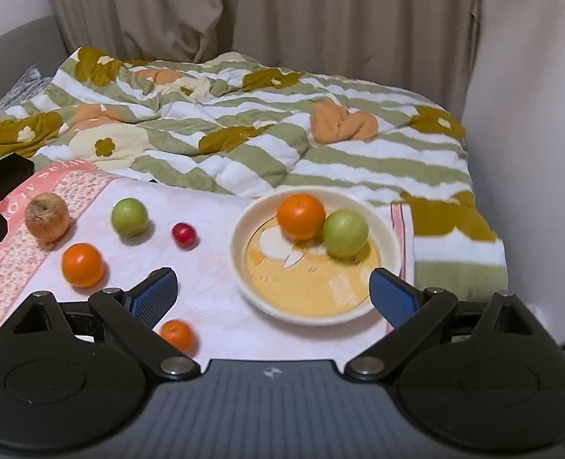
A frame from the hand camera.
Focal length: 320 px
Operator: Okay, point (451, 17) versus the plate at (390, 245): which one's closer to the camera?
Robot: the plate at (390, 245)
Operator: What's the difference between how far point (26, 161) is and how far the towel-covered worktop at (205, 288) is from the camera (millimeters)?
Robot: 410 millimeters
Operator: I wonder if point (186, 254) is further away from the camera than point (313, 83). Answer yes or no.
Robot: no
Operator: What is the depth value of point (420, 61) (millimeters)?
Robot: 1225 millimeters
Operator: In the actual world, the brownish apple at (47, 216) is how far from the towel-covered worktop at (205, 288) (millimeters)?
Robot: 248 millimeters
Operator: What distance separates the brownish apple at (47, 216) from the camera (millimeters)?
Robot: 362 millimeters
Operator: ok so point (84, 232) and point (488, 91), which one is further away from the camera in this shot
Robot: point (488, 91)
